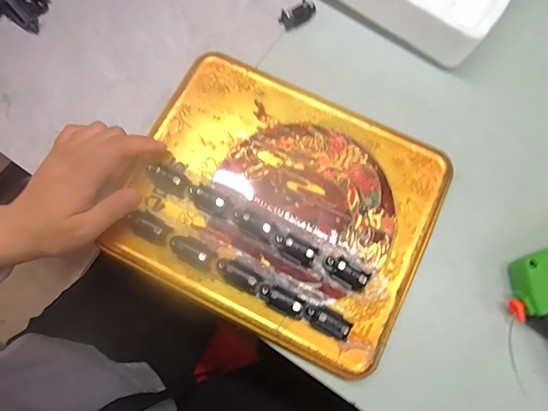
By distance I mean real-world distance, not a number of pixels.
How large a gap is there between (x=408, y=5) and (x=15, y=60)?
13.74 inches

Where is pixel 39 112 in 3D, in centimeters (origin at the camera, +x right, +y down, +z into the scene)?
(-20.6, -8.1, 33.6)

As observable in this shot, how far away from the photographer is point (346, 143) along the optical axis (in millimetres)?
315

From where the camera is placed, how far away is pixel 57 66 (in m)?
0.347

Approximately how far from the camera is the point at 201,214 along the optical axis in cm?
29.8

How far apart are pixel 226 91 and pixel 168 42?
0.077 m

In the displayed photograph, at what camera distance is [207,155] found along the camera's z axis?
313 mm

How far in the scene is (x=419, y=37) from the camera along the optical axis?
0.329m

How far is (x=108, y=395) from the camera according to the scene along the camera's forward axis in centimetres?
36.4

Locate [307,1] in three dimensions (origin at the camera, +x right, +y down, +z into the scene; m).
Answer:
(0.032, -0.190, 0.357)

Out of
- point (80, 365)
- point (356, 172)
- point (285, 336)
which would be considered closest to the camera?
point (285, 336)

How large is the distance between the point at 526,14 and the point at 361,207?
25.1 centimetres

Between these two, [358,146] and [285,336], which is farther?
[358,146]

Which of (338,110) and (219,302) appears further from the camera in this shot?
(338,110)

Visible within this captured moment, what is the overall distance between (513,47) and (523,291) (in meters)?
0.223

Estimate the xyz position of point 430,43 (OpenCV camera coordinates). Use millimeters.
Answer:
(134, -139, 327)

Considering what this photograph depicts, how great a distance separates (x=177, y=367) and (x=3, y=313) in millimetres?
483

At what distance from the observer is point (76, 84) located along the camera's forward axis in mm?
345

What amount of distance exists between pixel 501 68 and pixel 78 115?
0.381 m

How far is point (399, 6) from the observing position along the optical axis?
12.48 inches

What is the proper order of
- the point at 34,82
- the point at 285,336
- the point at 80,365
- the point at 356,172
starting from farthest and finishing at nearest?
the point at 80,365, the point at 34,82, the point at 356,172, the point at 285,336

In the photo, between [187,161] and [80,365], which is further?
[80,365]

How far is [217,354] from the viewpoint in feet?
1.711
